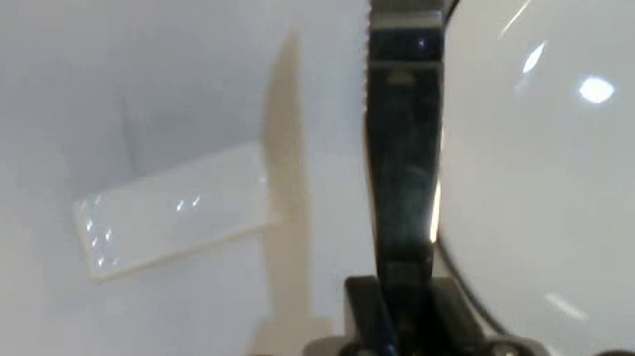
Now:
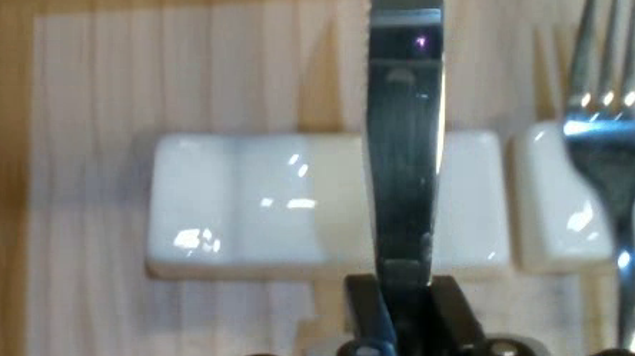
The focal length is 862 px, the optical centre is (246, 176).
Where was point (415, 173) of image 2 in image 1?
moved
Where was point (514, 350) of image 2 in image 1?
on the gripper
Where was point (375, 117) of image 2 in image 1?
moved
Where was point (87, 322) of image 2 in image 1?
out of view
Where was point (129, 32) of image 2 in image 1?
out of view
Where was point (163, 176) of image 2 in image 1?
out of view
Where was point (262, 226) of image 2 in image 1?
out of view
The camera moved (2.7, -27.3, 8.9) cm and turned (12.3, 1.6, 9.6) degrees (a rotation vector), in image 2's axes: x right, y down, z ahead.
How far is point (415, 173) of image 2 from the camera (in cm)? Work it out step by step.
Match in image 1: it moved, so can't triangulate
Depth ≈ 16.3 cm
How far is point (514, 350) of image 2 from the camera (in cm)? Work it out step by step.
Match in image 1: it moves with the camera, so can't triangulate
Depth ≈ 14.1 cm
